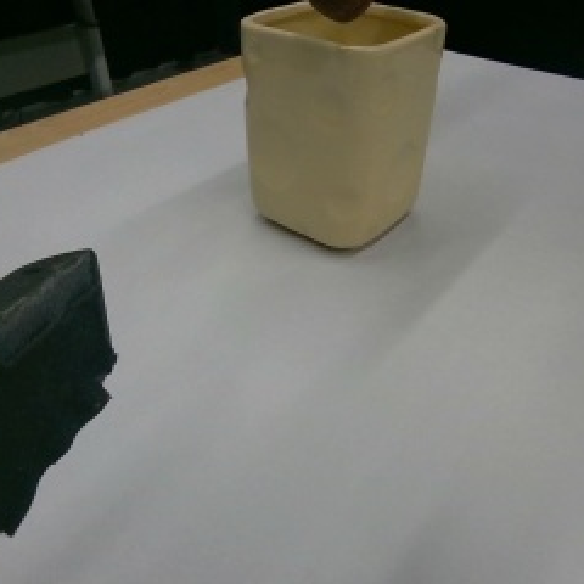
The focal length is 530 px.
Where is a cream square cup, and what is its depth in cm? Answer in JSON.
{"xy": [344, 79], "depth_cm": 23.1}
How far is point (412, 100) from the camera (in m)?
0.261
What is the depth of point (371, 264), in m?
0.292
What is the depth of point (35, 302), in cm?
6.9
